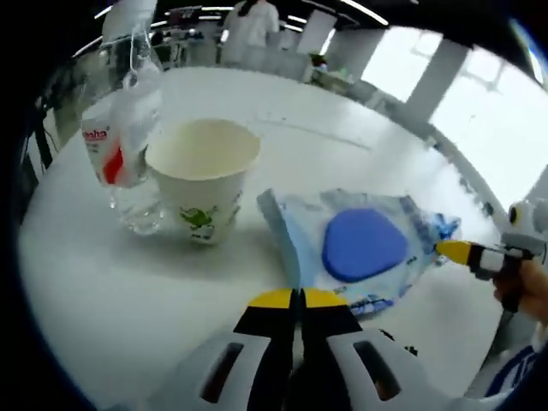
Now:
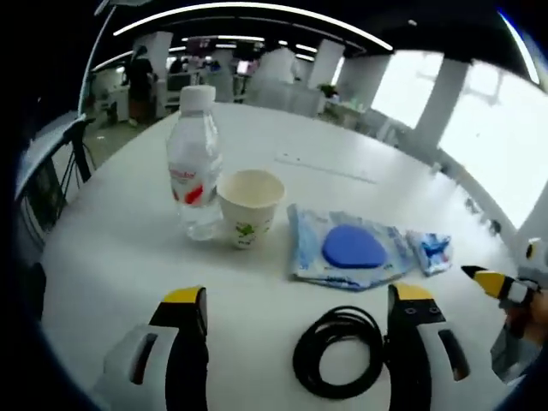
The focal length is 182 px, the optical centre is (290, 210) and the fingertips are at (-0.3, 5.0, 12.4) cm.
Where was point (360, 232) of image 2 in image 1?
[368, 215]
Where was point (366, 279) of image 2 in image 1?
[393, 288]
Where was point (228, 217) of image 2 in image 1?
[170, 199]
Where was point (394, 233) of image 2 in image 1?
[410, 206]
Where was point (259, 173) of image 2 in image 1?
[221, 123]
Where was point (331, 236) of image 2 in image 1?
[332, 232]
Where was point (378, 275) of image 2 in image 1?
[404, 277]
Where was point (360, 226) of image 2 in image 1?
[366, 206]
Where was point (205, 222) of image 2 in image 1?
[141, 208]
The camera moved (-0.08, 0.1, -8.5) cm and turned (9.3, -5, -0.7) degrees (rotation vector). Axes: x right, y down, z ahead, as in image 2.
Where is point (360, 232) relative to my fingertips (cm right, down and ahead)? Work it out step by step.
Match in image 1: (368, 215)
Lens distortion: small
Without the rotation = (368, 215) rotated by (-9.3, 5, 0.7) degrees = (389, 247)
Disparity in x = 389 − 360 = 29 px
Pixels from centre = 389 − 290 = 99 px
Depth = (focal length × move right − pixels from centre × move ahead) ÷ disparity = (182 × (-0.08) − 99 × (-8.5)) ÷ 29 = (-14.56 − (-841.5)) ÷ 29 = 826.94 ÷ 29 = 28.5 cm
Right of the camera ≈ 11.4 cm
Down from the camera ≈ 3.6 cm
Offset = (right, down, depth) − fingertips = (11.4, 3.6, 28.5) − (-0.3, 5.0, 12.4) = (11.7, -1.4, 16.1) cm
Would closing now pinch that exact spot? no
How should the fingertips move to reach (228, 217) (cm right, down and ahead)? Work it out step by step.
Match in image 1: (170, 199)
Lens distortion: too large to triangulate
Depth by eye ≈ 18.5 cm
Right of the camera ≈ -6.7 cm
Down from the camera ≈ 0.6 cm
Offset = (right, down, depth) − fingertips = (-6.7, 0.6, 18.5) − (-0.3, 5.0, 12.4) = (-6.4, -4.4, 6.1) cm
Would closing now pinch that exact spot? no
